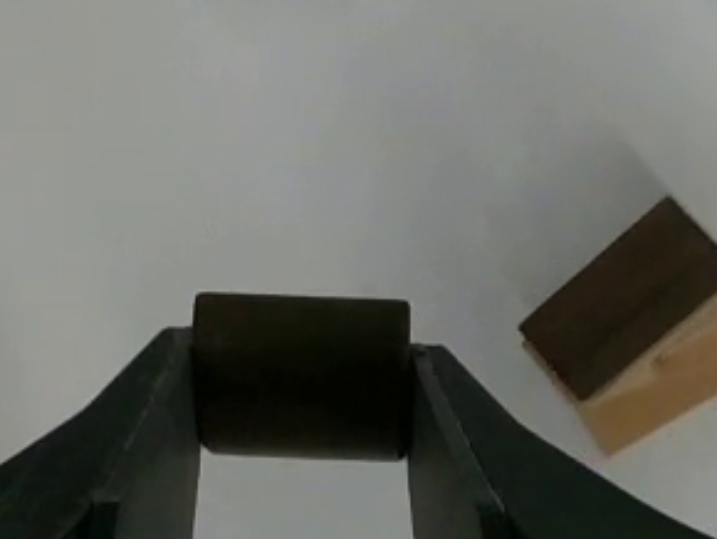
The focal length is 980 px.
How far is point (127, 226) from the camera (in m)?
0.48
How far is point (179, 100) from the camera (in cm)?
47.7
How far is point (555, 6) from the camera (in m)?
0.40
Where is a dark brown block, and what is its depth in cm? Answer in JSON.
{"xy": [300, 374], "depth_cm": 13.2}
